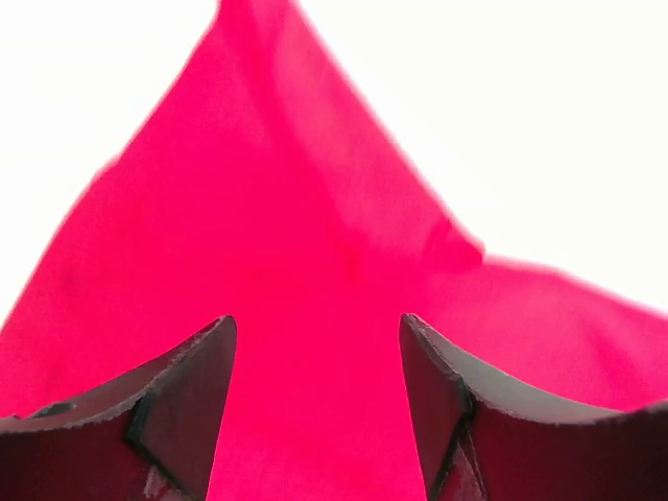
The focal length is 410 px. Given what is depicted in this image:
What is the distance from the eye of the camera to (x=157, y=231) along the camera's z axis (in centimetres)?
20.2

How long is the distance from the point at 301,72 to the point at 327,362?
0.161 meters

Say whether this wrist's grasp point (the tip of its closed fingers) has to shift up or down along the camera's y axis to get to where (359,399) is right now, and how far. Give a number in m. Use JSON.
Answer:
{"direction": "down", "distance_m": 0.061}

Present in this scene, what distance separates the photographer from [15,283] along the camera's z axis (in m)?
0.190

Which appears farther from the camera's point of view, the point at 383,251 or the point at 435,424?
the point at 383,251

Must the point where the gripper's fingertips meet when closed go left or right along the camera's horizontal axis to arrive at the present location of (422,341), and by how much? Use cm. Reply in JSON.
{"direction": "right", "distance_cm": 3.1}

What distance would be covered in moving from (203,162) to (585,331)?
10.73 inches

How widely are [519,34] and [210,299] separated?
247mm

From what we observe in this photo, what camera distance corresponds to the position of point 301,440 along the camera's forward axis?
0.232 m

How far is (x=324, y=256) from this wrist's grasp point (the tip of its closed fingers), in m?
0.083

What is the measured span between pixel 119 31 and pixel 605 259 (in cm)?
33.0

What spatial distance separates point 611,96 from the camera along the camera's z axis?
0.279 metres

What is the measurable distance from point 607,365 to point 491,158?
174mm

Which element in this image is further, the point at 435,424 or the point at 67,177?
the point at 67,177

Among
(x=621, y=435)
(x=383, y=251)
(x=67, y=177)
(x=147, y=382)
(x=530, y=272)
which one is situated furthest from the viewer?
(x=530, y=272)

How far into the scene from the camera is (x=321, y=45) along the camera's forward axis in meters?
0.220

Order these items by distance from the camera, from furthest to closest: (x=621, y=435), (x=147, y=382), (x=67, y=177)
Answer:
(x=67, y=177)
(x=147, y=382)
(x=621, y=435)

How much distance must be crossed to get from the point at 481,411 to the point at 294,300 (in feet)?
0.534

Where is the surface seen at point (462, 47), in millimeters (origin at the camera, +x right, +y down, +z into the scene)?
(74, -126, 246)

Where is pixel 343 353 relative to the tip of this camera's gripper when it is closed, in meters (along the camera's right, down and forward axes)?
(0.010, 0.033, 0.087)

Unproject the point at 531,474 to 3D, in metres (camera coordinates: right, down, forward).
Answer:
(0.026, 0.030, 0.055)

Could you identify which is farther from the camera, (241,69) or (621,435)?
(241,69)

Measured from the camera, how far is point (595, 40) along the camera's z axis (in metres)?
0.272

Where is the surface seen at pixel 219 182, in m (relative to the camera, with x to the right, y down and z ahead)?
(-0.062, -0.037, 0.209)

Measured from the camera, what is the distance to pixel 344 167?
227 millimetres

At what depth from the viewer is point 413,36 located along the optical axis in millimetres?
236

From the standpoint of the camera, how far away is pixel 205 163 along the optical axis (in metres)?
0.207
